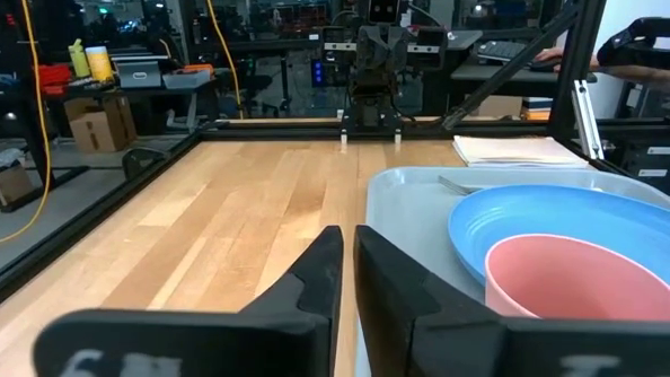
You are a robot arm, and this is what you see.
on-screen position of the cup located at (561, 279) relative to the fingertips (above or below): below
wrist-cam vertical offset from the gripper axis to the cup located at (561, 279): down 8.0 centimetres
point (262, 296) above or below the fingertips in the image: below
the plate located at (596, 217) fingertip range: 44.1 centimetres
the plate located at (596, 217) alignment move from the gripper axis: right 31.5 centimetres, down 12.9 centimetres
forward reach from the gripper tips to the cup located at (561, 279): 9.3 centimetres
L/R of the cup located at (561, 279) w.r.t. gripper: right
